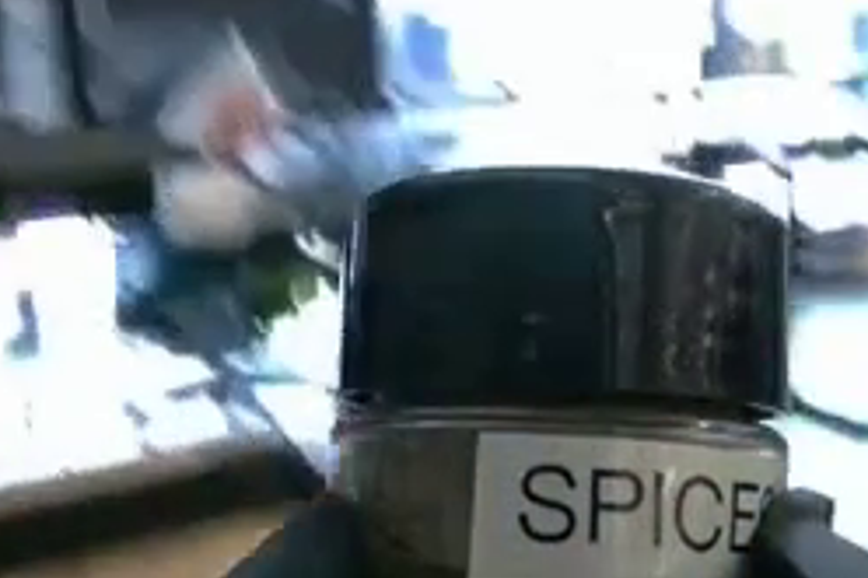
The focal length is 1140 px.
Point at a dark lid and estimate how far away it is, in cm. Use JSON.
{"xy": [558, 289], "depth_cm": 9.4}
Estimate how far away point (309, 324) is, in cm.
292.2
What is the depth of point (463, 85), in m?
3.237
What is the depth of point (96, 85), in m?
2.565
